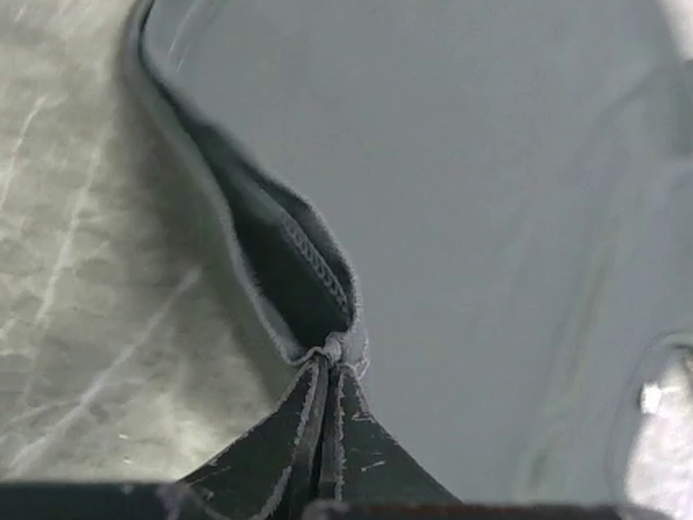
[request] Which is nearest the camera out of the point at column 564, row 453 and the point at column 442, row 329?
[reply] the point at column 442, row 329
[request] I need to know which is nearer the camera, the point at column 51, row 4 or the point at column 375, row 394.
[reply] the point at column 51, row 4
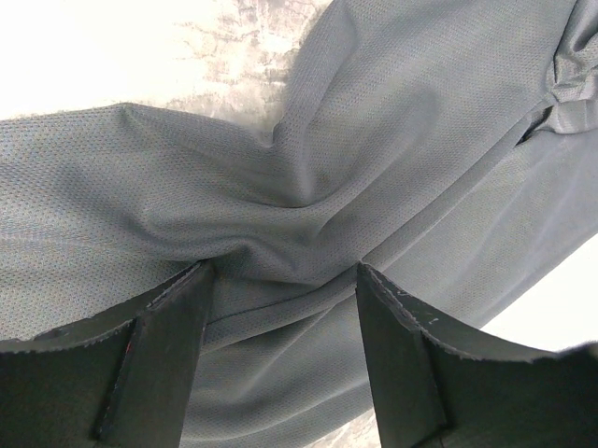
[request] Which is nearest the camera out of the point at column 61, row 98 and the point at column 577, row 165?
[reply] the point at column 61, row 98
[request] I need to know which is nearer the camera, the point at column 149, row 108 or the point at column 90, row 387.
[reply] the point at column 90, row 387
